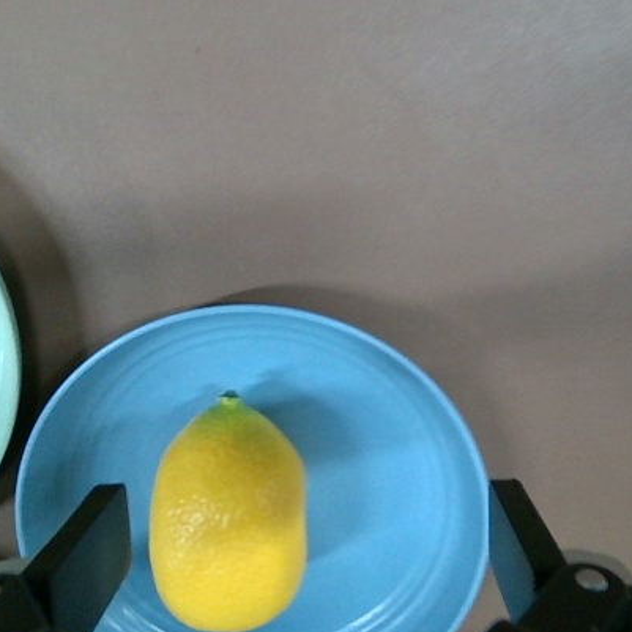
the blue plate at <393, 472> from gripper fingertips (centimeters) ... 11.0
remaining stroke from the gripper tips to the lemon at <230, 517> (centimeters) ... 4.5
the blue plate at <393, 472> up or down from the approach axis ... down
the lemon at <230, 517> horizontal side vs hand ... left
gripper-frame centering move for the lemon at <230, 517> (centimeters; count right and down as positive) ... (-3.0, 3.3)
